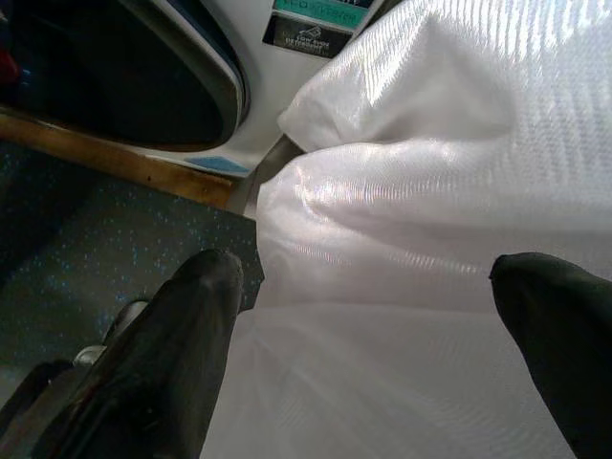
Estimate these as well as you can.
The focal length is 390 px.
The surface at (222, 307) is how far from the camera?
I'd estimate 3.3 inches.
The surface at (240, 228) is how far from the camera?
I'd estimate 24.6 inches.
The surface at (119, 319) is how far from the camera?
I'd estimate 23.6 inches.
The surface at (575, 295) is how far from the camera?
I'd estimate 2.8 inches.
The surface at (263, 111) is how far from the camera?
I'd estimate 14.3 inches.
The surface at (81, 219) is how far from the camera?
I'd estimate 23.2 inches.
